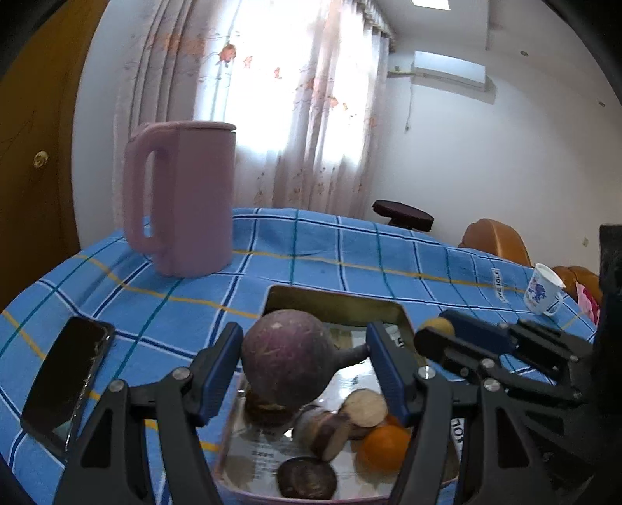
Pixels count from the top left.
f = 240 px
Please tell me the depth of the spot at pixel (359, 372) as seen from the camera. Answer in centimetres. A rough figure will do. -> About 21 centimetres.
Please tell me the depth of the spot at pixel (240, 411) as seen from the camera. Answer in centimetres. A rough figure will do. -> About 15 centimetres.
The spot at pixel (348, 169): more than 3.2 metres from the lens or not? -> No.
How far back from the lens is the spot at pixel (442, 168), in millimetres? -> About 2063 millimetres.
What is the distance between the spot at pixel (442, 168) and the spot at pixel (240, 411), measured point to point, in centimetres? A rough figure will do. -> About 269 centimetres.
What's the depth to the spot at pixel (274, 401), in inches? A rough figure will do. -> About 4 inches.
